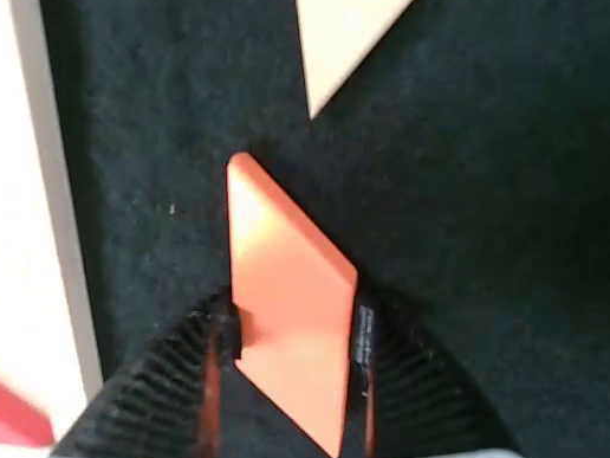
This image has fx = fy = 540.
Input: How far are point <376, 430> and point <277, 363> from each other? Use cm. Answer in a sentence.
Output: The vector from point <376, 430> to point <277, 363> has a length of 4.1 cm.
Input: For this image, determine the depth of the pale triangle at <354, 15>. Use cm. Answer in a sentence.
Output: The pale triangle at <354, 15> is at a depth of 8.5 cm.
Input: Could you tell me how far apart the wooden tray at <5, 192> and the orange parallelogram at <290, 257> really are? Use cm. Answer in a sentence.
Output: Going straight from the wooden tray at <5, 192> to the orange parallelogram at <290, 257> covers 6.0 cm.
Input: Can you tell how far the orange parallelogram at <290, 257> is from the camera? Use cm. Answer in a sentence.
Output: From where the picture was taken, the orange parallelogram at <290, 257> is about 10.7 cm away.
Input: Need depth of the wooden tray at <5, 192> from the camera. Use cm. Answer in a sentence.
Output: The camera is separated from the wooden tray at <5, 192> by 11.2 cm.
